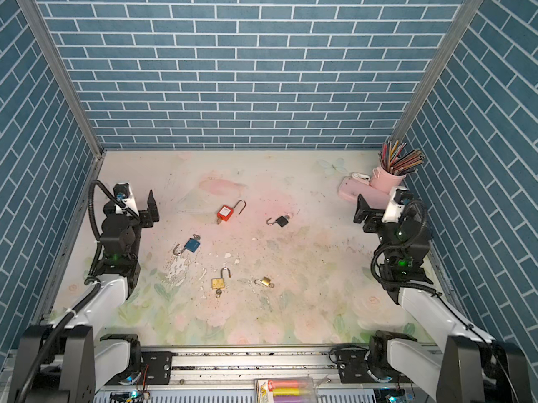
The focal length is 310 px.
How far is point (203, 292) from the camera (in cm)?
87.6
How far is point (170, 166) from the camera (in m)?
1.181
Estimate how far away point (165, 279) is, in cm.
89.7
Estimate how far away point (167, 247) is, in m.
0.967
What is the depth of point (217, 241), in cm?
98.1
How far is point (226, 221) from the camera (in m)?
1.024
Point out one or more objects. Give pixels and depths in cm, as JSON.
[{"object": "small brass padlock", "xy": [266, 281], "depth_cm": 89.2}, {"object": "coloured pencils bunch", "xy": [394, 157], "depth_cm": 105.9}, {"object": "large brass padlock", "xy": [217, 283], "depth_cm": 88.4}]
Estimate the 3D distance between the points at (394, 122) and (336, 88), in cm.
31.2
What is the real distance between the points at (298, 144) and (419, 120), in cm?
43.6
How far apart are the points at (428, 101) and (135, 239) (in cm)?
104.0
